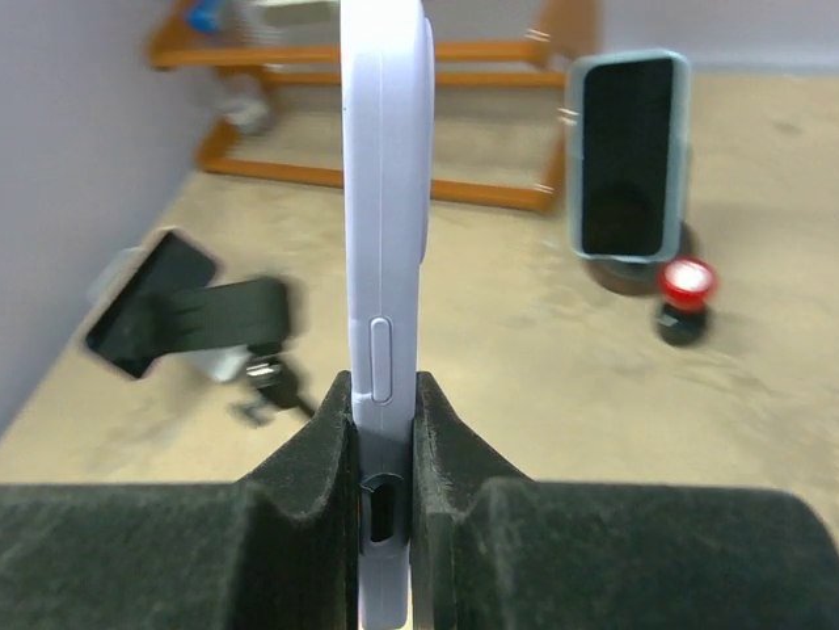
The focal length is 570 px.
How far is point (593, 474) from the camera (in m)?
0.430
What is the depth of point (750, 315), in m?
0.448
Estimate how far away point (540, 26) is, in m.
0.438
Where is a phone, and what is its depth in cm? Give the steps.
Location: (627, 85)
Edge pixels: (628, 53), (628, 261)
Size in the image = 261 − 53 = 208 px
True size ≈ 15.1 cm
Depth = focal length × true size ÷ size in the image = 570 × 15.1 ÷ 208 = 41.4 cm
